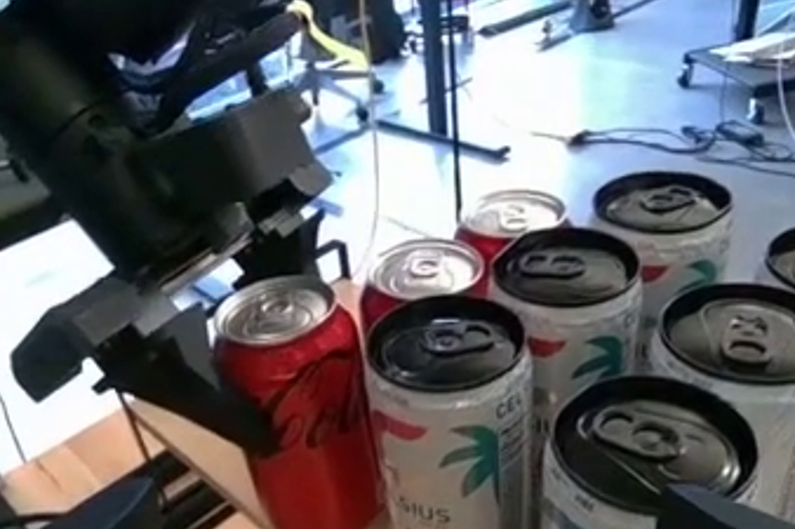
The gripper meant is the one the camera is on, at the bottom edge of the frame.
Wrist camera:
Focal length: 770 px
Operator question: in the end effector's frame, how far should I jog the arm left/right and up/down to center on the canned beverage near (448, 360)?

19 millimetres to the right, then 27 millimetres down

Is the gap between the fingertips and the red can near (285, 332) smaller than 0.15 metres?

no

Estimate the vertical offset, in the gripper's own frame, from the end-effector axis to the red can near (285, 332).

40 millimetres down

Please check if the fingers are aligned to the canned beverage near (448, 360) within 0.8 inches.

no

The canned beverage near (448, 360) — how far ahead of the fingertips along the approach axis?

144 millimetres

